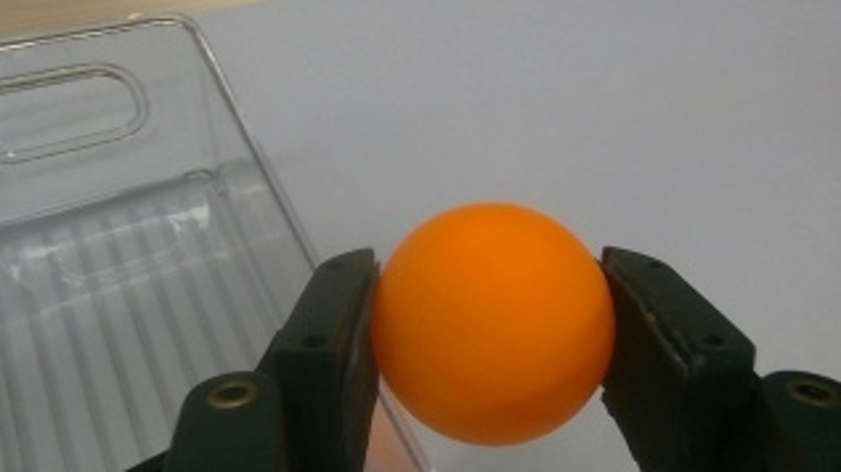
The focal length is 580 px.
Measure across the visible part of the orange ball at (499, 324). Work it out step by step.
Actual span ≈ 3.6 cm
Edge pixels: (372, 324), (614, 324)
Span in pixels = 614 - 372 = 242 px
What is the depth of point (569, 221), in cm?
26.3
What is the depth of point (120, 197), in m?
0.229
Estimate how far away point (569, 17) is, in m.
0.352
